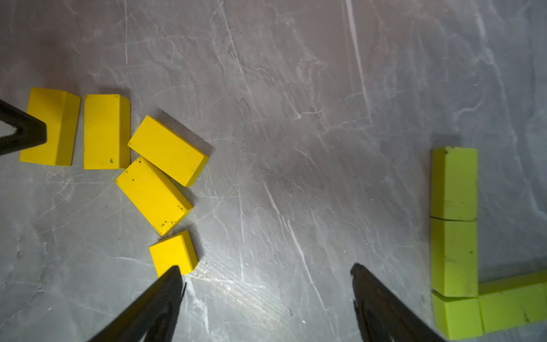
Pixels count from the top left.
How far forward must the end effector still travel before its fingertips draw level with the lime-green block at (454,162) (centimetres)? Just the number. 9.4
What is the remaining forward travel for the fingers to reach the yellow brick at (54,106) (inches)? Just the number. 4.2
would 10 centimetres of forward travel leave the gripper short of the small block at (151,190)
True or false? False.
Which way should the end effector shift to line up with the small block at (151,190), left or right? left
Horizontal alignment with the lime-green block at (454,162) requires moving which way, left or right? right
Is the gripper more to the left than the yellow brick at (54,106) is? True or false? False.
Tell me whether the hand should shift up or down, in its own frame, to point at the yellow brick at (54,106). up
